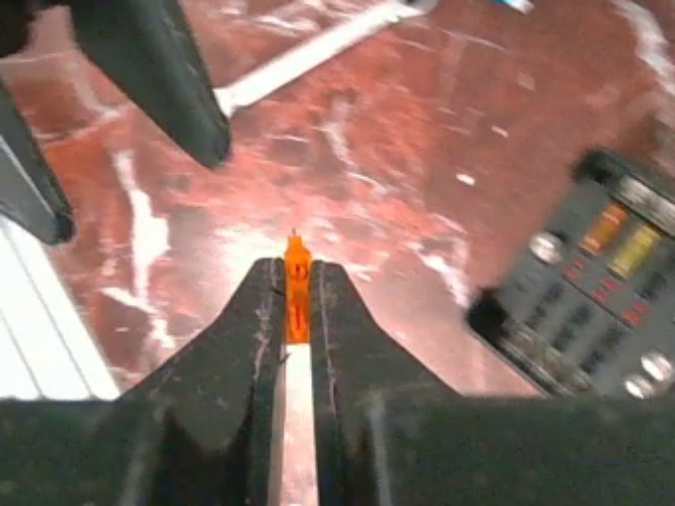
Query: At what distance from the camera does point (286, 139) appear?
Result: 37.2 centimeters
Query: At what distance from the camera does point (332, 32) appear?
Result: 36.0 centimeters
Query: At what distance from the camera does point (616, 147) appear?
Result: 30.8 centimeters
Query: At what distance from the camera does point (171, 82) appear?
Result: 18.0 centimeters
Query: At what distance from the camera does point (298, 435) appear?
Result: 11.2 centimeters
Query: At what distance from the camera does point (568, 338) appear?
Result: 28.9 centimeters
